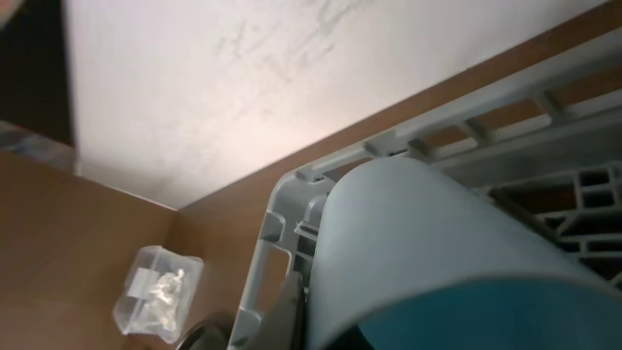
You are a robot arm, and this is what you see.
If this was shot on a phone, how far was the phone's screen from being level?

About 61°.

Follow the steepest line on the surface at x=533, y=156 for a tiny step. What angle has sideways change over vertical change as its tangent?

About 2°.

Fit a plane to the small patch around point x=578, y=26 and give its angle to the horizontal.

About 0°.

